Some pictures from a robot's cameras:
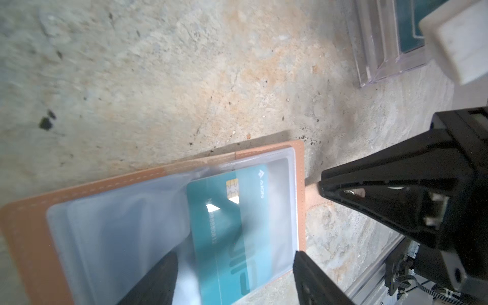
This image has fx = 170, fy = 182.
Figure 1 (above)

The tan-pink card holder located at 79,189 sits 0.08 m from the gripper's fingertips.
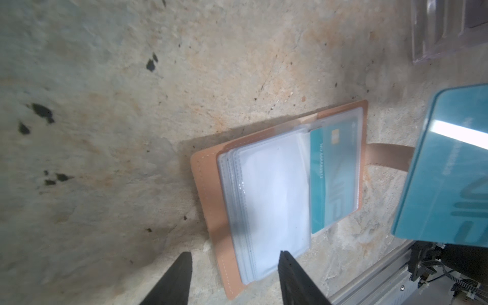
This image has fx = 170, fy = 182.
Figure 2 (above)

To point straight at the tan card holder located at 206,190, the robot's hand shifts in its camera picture up.
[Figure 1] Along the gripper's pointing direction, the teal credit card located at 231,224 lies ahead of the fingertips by 0.03 m.
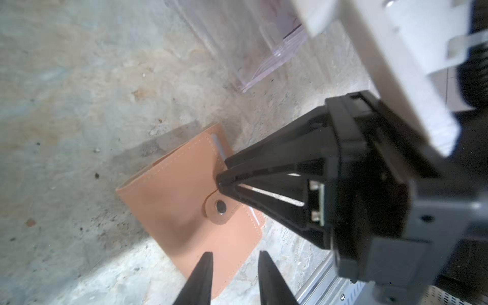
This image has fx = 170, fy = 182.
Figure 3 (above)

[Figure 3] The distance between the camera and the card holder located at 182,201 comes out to 0.11 m.
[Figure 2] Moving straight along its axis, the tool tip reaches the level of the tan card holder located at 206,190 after 0.03 m.
